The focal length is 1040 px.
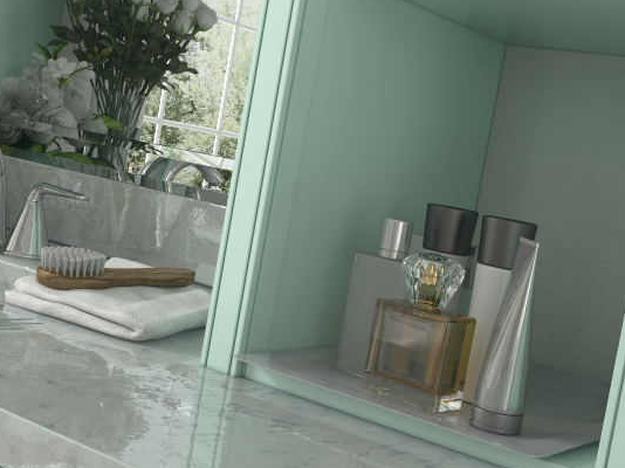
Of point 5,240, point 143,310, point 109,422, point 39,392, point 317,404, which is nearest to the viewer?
point 109,422

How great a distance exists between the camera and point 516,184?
1375 millimetres

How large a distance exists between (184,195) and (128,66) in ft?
0.92

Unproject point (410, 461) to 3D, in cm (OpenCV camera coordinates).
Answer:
(8, 19, 87)

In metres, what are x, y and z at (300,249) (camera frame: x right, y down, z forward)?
(-0.01, 0.02, 1.13)

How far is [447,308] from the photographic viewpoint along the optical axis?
1.12 metres

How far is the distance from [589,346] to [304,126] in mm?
492

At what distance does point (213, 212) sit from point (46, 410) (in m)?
0.85

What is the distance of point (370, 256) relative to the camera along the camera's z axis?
4.23m

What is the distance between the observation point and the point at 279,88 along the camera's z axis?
106 cm

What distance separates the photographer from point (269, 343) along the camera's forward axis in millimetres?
1115

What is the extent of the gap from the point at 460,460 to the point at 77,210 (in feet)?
3.78

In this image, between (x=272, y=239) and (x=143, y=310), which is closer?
(x=272, y=239)

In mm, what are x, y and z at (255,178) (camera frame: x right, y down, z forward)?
(-58, -57, 1076)

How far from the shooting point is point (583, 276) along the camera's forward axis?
4.30 ft

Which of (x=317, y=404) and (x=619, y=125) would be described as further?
(x=619, y=125)

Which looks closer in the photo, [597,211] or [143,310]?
[143,310]

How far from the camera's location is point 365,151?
3.89 feet

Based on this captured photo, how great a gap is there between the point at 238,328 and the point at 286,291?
0.24 ft

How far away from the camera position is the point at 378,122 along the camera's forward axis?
120 centimetres

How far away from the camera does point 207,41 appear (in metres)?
1.73

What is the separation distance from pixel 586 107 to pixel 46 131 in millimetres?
1049

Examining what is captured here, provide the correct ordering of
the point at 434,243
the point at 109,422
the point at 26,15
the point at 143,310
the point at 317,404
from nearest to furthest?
1. the point at 109,422
2. the point at 317,404
3. the point at 434,243
4. the point at 143,310
5. the point at 26,15
